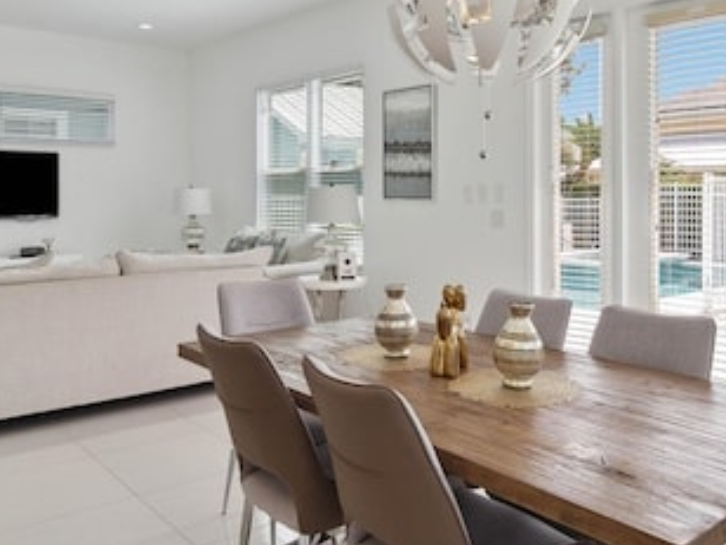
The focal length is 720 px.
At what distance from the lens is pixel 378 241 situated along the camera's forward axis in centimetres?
568

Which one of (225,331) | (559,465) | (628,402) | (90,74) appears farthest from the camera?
(90,74)

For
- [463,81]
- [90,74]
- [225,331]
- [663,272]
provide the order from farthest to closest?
[90,74]
[463,81]
[663,272]
[225,331]

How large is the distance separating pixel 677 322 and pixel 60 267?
3.08m

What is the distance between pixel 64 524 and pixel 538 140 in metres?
3.13

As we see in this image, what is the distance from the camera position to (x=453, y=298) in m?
2.12

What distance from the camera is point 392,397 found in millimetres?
1336

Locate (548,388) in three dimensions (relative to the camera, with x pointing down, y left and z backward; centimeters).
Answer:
(30, -49, -191)

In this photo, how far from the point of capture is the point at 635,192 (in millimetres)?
3802

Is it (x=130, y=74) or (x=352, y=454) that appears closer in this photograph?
(x=352, y=454)

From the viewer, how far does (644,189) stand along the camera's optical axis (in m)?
3.76

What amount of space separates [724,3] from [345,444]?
305 centimetres

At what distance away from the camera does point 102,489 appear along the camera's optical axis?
3.14m

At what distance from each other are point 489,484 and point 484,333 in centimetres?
136

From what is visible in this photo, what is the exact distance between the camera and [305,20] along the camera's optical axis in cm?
626

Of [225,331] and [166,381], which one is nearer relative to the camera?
[225,331]

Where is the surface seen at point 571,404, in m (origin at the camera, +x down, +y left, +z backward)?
(0.32, -0.52, -1.78)

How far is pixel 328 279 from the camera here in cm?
521

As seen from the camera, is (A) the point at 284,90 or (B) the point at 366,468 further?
(A) the point at 284,90

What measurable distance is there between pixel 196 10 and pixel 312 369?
5.52m

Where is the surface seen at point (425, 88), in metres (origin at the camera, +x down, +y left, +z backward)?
(-1.32, -0.45, -5.10)

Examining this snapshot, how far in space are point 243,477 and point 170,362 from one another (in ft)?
7.62

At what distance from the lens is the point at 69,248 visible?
7.56 metres
